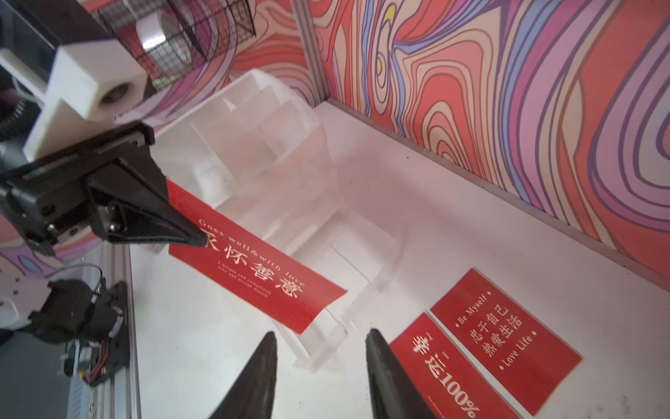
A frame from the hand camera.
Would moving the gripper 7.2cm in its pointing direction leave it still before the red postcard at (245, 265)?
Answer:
Yes
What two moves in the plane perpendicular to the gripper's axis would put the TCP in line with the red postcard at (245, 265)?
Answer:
6.8cm left; 4.1cm down
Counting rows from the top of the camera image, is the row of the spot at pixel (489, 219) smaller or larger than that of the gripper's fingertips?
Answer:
Smaller
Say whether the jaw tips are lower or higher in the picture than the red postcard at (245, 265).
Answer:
Lower
